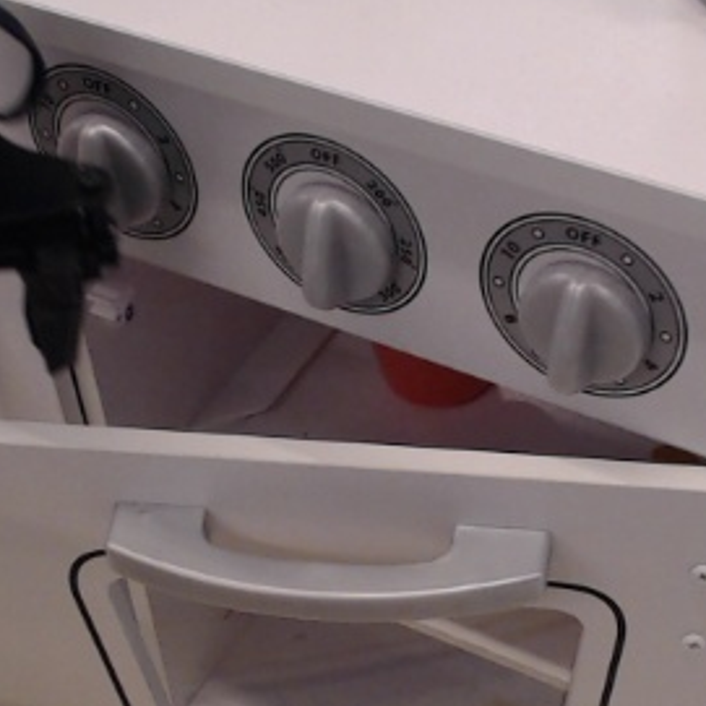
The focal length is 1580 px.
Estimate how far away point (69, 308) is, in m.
0.444
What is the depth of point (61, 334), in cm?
45.4
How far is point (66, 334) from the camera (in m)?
0.455
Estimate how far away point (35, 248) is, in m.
0.435
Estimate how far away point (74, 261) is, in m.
0.429
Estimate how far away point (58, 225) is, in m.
0.430
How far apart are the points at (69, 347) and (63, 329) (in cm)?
0.9
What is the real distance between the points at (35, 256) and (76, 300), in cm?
1.7
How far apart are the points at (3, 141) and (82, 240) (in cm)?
3.4
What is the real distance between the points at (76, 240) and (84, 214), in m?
0.014
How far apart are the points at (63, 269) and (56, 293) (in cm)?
1.0
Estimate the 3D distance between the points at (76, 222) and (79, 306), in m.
0.025
